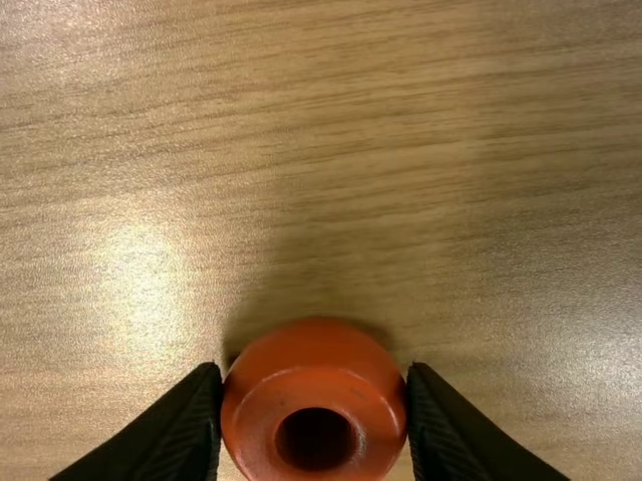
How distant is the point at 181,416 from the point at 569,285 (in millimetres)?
91

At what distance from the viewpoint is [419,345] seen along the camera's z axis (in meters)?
0.098

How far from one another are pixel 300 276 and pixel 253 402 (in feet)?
0.097

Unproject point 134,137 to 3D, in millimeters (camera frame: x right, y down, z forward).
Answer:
(-39, -23, 84)

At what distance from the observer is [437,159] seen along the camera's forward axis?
8.5 cm

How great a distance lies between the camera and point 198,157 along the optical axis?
3.34 inches

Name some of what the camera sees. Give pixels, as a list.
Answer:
- orange ring [264,409]

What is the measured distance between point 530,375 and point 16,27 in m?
0.141

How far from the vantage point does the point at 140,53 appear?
0.079 meters

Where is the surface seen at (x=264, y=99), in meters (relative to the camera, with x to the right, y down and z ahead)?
(-0.011, -0.030, 0.081)

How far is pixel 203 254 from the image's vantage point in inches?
3.59

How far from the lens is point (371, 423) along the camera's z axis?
80 millimetres

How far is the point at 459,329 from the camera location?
96 millimetres

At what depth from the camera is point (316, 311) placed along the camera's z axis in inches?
3.75

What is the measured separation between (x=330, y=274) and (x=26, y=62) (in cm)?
7.8

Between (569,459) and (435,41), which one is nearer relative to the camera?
(435,41)
